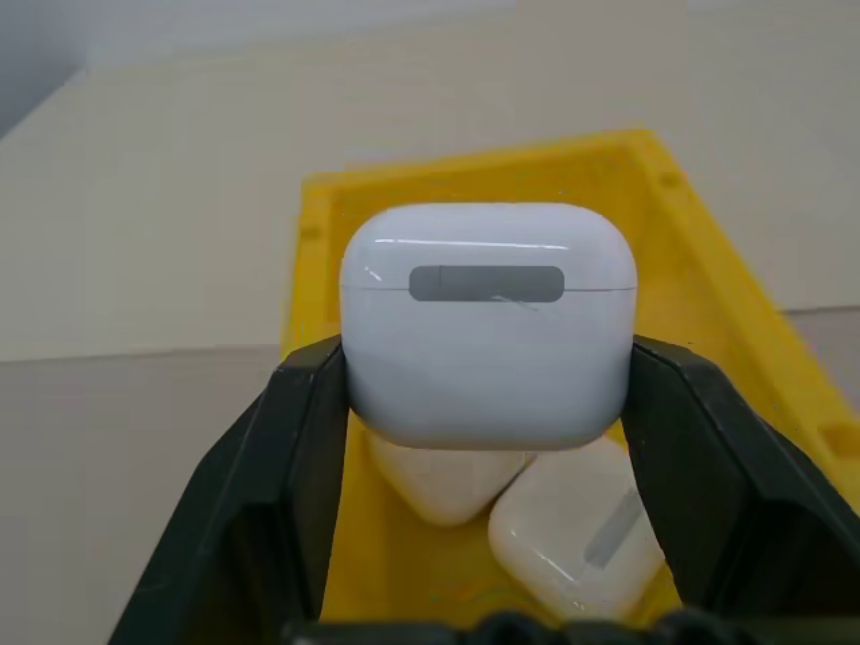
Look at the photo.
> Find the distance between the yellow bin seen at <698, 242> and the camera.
Around 5.3 in
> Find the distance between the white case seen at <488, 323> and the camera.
Around 3.3 in
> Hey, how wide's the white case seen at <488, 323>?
Around 1.9 in
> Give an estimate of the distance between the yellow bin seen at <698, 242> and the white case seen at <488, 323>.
Around 3.2 in
